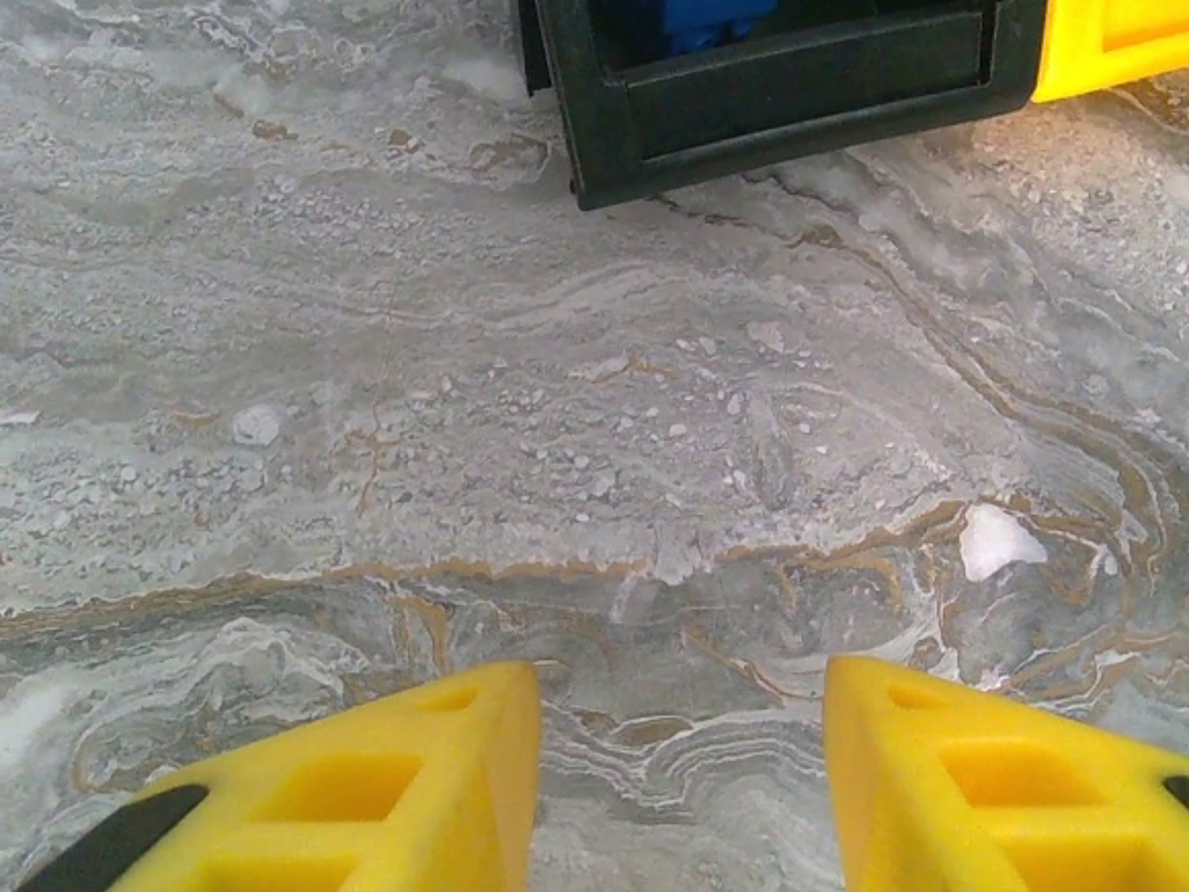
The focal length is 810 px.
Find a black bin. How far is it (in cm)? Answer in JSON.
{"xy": [905, 29], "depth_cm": 18.9}
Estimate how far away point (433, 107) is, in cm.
22.1
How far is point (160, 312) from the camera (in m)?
0.196
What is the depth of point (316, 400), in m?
0.192
